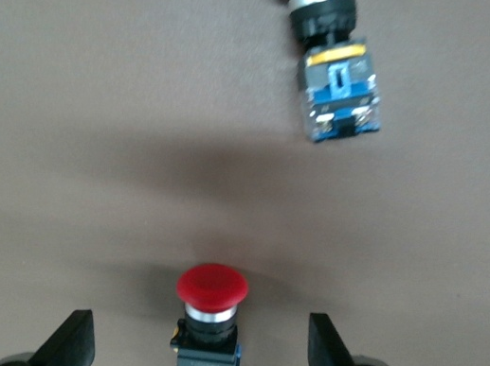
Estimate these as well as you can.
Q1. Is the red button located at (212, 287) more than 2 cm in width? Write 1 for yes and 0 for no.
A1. 1

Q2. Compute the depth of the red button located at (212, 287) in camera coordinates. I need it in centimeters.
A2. 19.6 cm, roughly.

